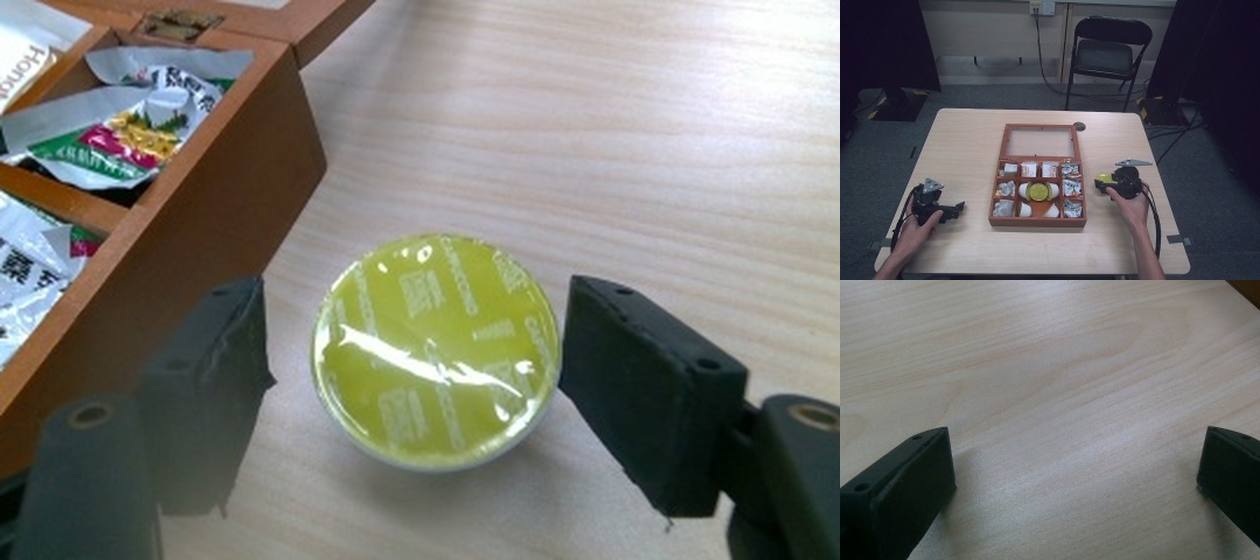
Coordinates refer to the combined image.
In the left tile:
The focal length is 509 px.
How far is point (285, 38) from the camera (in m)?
0.146
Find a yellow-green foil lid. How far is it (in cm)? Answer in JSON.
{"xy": [432, 351], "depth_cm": 8.9}
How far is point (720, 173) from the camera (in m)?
0.159
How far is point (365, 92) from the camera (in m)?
0.200
